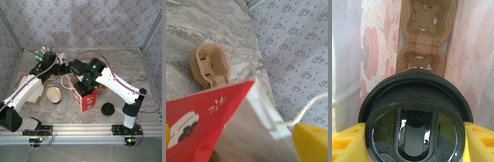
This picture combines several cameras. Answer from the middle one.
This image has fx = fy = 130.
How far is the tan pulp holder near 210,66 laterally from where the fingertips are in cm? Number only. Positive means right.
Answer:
-5.8
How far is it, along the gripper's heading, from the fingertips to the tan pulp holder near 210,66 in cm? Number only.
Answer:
30.5
